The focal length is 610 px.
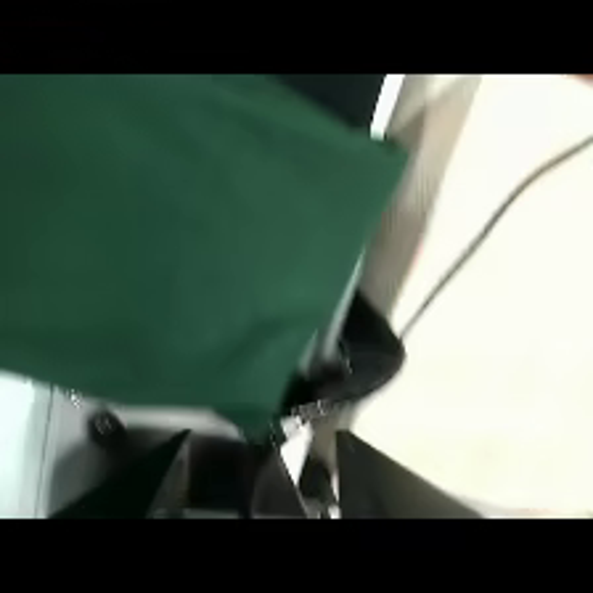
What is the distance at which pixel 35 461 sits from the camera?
387 millimetres

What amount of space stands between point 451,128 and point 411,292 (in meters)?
0.110

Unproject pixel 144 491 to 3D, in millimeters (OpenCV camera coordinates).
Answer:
(-27, 38, 143)

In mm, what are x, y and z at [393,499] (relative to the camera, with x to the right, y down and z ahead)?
(32, 40, 142)

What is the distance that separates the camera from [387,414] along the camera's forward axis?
0.459 metres

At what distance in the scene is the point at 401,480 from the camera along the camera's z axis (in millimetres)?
152

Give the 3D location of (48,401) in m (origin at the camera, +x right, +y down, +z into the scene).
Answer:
(-0.128, 0.044, 0.373)

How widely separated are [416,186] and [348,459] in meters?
0.265

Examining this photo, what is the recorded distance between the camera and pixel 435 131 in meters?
0.381

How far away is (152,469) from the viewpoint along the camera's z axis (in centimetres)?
15.7

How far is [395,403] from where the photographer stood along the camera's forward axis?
0.457 meters

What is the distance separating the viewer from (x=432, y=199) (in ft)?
1.310

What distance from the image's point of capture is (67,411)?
37.9 centimetres

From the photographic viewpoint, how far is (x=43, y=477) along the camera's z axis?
15.45 inches
